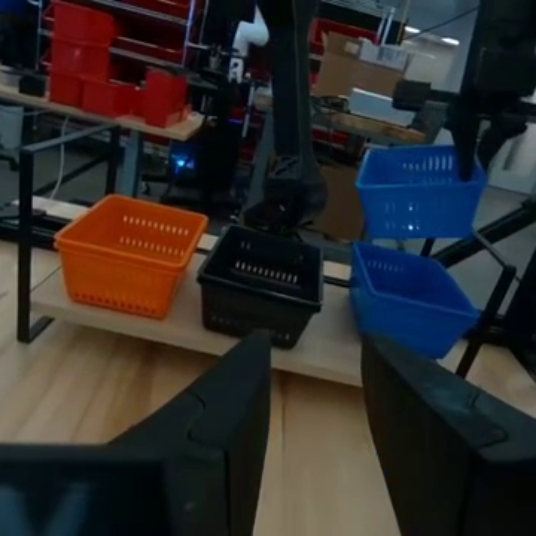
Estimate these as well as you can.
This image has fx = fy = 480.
<question>check: width of the orange basket near (122, 288) < 50 millimeters?
A: No B: Yes</question>
<answer>A</answer>
<question>The blue basket near (420, 203) — depth?
A: 180 millimeters B: 300 millimeters C: 501 millimeters</question>
<answer>C</answer>
